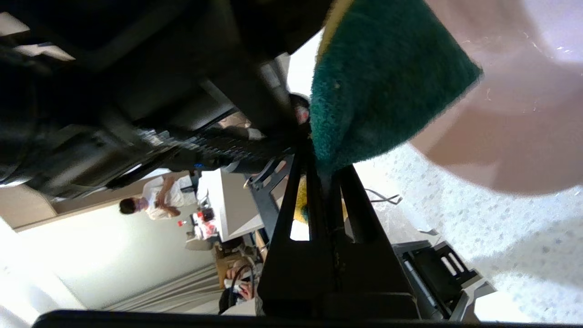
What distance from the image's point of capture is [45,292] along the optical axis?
129.35 inches

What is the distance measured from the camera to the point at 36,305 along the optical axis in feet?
10.460

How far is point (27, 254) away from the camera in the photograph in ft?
9.896

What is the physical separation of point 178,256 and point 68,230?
1.294 m

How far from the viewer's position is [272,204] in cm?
55.3

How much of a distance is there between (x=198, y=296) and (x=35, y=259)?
1928mm

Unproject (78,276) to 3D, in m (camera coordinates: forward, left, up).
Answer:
(3.383, 2.508, -1.313)

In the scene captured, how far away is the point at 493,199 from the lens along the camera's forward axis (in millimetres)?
189

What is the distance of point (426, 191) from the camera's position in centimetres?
23.8

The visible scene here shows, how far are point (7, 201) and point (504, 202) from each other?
3822 mm

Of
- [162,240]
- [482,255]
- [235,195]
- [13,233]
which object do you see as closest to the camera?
[482,255]

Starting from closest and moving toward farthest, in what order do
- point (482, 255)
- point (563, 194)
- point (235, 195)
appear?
point (563, 194) < point (482, 255) < point (235, 195)

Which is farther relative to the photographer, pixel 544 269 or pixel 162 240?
pixel 162 240

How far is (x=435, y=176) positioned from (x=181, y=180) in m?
3.306

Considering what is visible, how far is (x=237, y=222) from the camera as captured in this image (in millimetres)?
1647

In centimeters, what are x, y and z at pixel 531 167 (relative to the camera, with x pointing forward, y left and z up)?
(16.5, -13.7, -0.2)

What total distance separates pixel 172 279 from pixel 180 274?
0.125 m

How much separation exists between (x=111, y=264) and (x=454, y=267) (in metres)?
3.900

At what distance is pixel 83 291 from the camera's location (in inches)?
137.68

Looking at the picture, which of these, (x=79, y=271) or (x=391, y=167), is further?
(x=79, y=271)

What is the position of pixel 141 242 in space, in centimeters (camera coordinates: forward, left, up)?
(354.8, 184.9, -95.7)

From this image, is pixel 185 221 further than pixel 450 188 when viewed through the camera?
Yes

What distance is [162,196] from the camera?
323.2 centimetres
